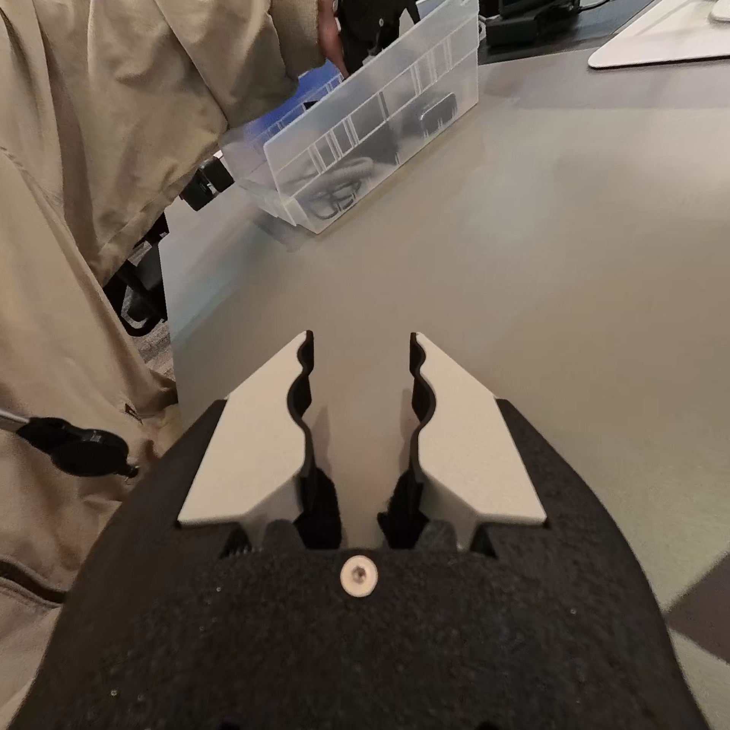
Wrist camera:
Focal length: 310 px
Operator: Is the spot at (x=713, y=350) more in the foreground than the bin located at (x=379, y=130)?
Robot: Yes
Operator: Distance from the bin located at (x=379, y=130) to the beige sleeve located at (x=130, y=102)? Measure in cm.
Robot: 26.3
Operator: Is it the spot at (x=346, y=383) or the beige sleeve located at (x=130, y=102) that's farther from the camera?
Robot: beige sleeve located at (x=130, y=102)
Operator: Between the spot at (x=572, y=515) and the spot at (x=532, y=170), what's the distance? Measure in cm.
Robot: 30.0
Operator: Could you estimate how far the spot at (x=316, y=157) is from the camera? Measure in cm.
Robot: 31.2
